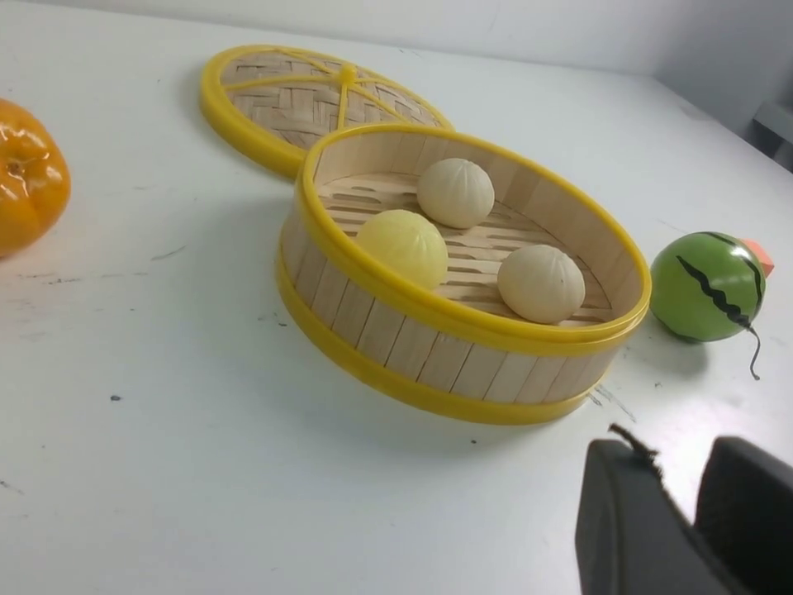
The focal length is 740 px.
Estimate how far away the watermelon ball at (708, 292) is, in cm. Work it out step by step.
True size ≈ 7.3 cm
Edges: (708, 232), (708, 340)
Apparent size = 340 - 232 = 108 px
Depth = focal length · true size / apparent size = 740 · 7.3 / 108 = 50.0 cm
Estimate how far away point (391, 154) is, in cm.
51.6
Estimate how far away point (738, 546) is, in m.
0.101
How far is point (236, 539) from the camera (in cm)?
30.0
